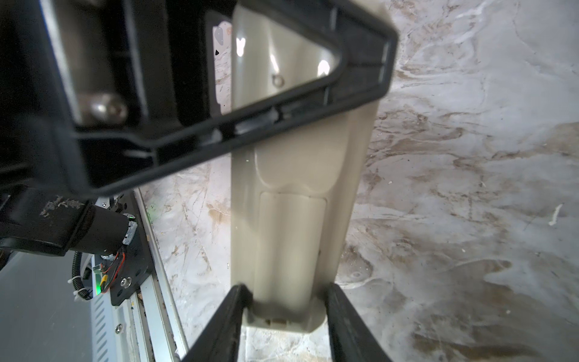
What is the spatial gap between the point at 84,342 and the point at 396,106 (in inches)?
19.90

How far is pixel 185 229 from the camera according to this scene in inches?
11.76

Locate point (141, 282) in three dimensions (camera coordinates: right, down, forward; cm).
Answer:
(-20.1, 13.7, 28.6)

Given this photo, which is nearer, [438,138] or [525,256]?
[525,256]

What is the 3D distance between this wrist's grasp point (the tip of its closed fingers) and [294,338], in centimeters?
12.2

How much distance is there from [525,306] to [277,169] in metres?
0.20

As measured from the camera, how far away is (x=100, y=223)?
29.4 cm

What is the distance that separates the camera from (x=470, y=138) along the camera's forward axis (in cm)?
19.5

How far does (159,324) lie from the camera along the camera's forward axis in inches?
9.74

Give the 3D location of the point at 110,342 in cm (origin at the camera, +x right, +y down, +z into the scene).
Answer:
(-22.3, 19.8, 26.1)

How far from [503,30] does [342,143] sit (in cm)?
32.0

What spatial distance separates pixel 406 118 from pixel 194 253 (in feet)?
1.00

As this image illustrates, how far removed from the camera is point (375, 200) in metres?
0.21

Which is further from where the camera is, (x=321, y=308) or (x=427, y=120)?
(x=427, y=120)

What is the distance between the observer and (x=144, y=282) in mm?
287

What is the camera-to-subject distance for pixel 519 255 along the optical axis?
148mm

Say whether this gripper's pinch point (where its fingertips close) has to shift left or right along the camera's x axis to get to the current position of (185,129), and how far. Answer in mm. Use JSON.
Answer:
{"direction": "left", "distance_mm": 25}

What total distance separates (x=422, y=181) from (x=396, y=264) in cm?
7.9

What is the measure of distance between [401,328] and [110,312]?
36.4 centimetres

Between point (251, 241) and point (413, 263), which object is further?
point (413, 263)

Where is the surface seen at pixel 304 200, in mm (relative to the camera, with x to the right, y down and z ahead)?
(7, 7, 71)

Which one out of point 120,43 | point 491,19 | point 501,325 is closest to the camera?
point 120,43

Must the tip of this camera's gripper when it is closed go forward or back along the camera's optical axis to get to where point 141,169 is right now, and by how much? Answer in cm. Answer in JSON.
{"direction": "back", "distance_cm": 4.1}

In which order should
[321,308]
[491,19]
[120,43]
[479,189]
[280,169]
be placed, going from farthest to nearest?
1. [491,19]
2. [479,189]
3. [321,308]
4. [280,169]
5. [120,43]

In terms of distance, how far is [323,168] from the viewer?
0.222 feet

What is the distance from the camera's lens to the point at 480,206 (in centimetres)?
17.0

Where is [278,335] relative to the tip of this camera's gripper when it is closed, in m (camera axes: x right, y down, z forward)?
(-0.005, 0.086, 0.094)
